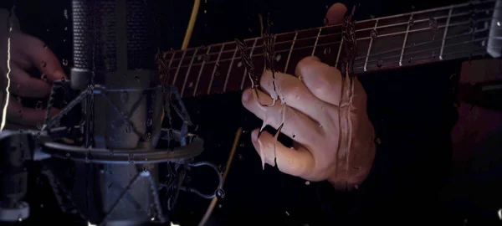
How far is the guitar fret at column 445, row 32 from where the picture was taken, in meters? ~0.611 metres.
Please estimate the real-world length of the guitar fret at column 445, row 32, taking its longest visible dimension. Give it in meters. ~0.045 metres.
